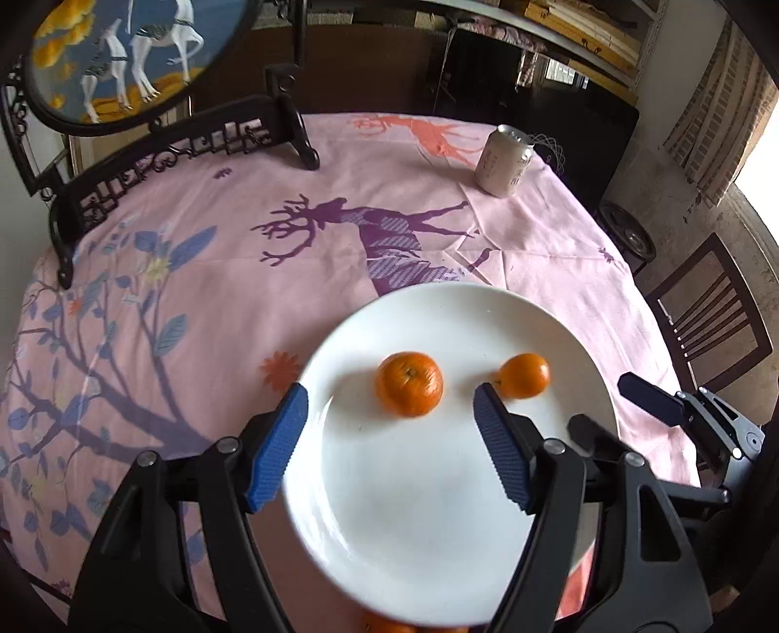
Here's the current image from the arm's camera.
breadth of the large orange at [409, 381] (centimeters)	4.3
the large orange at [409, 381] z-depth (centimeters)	17.9
